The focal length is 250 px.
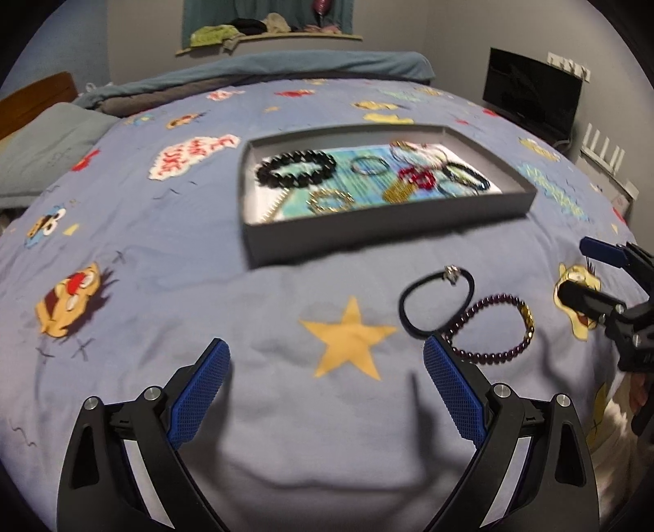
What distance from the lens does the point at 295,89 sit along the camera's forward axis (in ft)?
2.239

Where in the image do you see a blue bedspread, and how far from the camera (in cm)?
(204, 254), 18.3 cm

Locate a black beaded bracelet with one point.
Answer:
(296,167)

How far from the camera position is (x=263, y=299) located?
0.152 meters

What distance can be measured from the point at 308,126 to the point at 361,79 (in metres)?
0.830

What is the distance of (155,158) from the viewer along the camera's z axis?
32.9 centimetres

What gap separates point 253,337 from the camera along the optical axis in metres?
0.135

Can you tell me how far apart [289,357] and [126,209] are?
0.279 meters

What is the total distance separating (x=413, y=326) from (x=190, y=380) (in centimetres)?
12.1

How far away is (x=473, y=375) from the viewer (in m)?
0.075

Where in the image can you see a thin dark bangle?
[370, 165]

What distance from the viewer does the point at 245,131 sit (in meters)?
0.377

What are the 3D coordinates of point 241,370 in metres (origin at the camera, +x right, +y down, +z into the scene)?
(-0.046, 0.054, 0.122)

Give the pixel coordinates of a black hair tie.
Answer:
(433, 303)

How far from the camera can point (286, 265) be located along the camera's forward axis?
17.2cm

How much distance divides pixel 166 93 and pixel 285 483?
125.6cm

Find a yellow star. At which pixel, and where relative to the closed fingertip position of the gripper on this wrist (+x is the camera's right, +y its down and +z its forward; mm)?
[348, 339], offset (12, 4, 8)

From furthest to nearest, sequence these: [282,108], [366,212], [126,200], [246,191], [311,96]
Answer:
[311,96], [282,108], [126,200], [246,191], [366,212]

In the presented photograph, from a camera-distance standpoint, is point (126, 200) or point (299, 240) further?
point (126, 200)

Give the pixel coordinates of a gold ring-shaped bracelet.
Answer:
(331, 201)

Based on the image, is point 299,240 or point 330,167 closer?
point 299,240

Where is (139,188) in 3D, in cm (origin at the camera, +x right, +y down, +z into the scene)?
(-26.0, -11.3, 26.3)

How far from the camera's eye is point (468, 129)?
1.419ft
